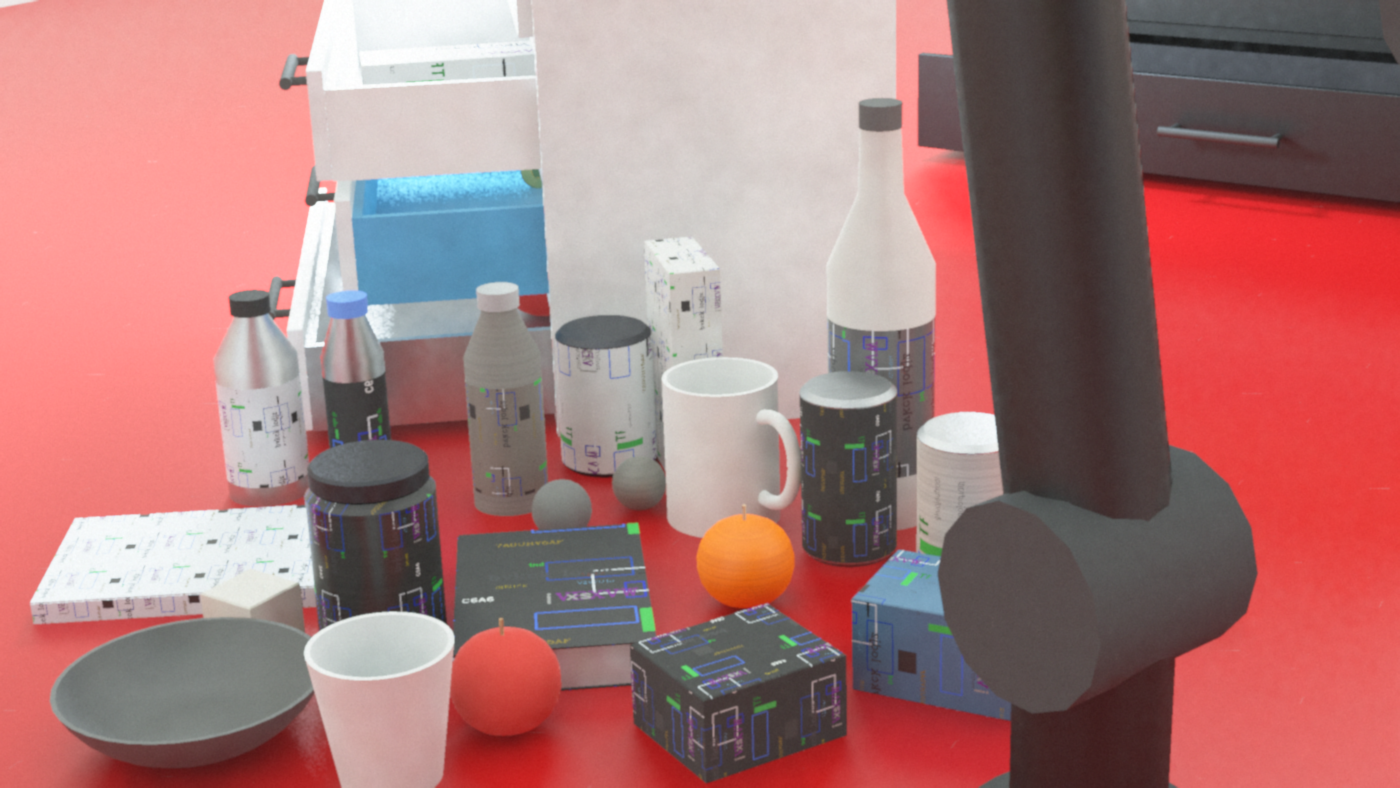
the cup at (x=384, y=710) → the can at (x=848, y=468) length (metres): 0.40
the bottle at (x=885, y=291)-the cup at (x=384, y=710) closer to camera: cup
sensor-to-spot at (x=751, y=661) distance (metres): 1.17
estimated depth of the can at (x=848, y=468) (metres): 1.38
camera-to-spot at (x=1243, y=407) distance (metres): 1.67
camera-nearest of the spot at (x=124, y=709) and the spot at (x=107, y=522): spot at (x=124, y=709)
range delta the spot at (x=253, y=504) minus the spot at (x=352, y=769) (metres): 0.41
